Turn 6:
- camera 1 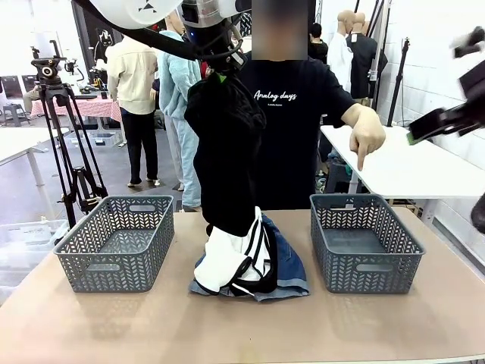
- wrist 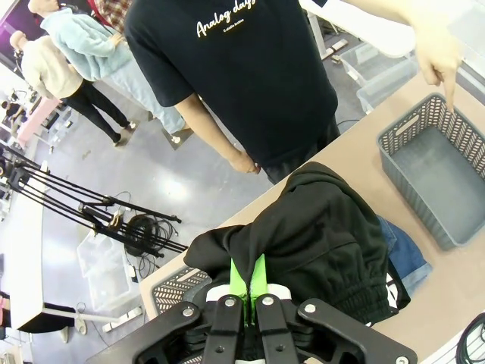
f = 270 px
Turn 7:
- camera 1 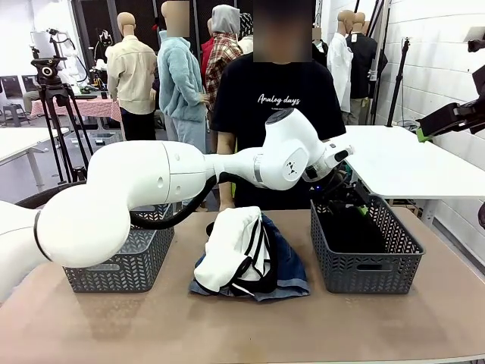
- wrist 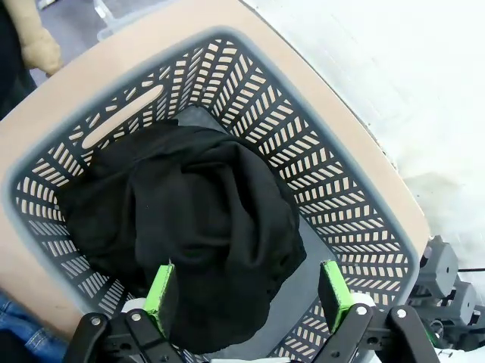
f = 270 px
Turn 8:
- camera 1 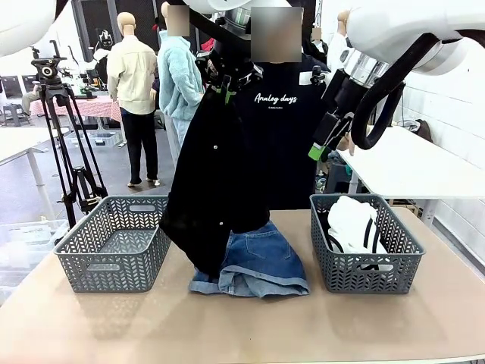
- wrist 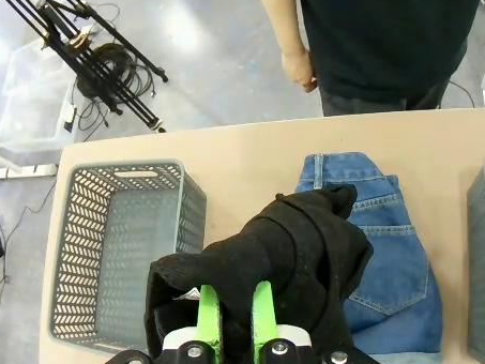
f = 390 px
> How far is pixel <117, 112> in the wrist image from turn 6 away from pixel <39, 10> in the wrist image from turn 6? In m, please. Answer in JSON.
{"answer_m": 1.621}
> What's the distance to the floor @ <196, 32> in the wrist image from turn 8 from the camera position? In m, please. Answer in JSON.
{"answer_m": 1.953}
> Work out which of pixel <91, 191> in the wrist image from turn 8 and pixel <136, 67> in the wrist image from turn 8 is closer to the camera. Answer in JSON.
{"answer": "pixel <91, 191> in the wrist image from turn 8"}
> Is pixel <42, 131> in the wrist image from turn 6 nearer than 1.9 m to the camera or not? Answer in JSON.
{"answer": false}
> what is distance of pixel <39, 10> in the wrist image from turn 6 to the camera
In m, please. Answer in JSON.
{"answer_m": 1.107}
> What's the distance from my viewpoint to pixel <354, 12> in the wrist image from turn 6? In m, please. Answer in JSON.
{"answer_m": 0.900}
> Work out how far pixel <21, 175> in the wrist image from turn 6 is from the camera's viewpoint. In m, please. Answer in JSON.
{"answer_m": 1.129}
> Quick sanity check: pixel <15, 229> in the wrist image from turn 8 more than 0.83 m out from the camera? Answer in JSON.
{"answer": true}
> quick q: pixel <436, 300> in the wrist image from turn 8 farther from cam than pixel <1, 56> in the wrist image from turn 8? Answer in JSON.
{"answer": false}
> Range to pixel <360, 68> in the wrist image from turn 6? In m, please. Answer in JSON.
{"answer_m": 1.793}
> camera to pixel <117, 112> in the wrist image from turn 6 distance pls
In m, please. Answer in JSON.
{"answer_m": 2.695}
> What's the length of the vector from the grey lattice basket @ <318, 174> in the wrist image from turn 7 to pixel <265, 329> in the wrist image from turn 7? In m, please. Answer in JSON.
{"answer_m": 0.188}
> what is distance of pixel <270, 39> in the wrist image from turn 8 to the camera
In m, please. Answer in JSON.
{"answer_m": 1.812}
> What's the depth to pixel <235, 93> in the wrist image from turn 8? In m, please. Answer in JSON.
{"answer_m": 1.764}
